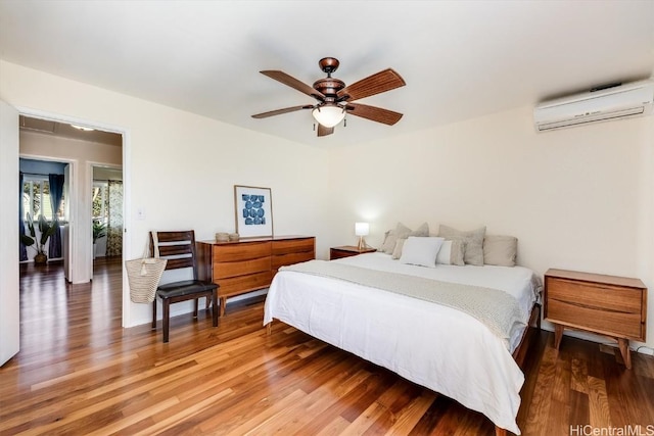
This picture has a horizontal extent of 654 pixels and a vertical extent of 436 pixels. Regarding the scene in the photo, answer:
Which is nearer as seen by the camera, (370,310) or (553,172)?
(370,310)

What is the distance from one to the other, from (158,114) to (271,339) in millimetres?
2698

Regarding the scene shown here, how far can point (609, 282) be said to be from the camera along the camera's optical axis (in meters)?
2.32

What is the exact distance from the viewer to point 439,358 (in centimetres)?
164

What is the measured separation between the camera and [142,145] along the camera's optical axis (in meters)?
3.03

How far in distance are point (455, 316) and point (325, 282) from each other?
1044mm

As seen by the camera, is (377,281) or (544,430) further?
(377,281)

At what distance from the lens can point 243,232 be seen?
3930 millimetres

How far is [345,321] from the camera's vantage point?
6.96 ft

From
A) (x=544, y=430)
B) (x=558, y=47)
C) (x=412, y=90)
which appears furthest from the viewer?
(x=412, y=90)

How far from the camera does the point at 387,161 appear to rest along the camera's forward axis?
4.32 meters

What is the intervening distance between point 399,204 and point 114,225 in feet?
24.2

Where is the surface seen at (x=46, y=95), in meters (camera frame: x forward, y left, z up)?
(2.48, 2.46, 1.07)

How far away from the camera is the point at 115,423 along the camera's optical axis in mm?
1591

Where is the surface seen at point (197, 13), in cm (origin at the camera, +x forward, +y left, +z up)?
(168, 76, 121)

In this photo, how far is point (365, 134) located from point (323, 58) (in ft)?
7.28

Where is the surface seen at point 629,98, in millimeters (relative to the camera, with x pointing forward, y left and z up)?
(2352, -2514, 992)

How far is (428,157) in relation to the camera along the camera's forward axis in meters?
3.88

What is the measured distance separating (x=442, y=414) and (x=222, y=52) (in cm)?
284

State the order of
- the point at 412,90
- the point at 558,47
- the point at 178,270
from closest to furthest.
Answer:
the point at 558,47 → the point at 412,90 → the point at 178,270

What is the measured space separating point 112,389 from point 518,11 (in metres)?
3.45

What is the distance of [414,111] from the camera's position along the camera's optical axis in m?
3.25

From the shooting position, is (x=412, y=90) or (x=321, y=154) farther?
(x=321, y=154)
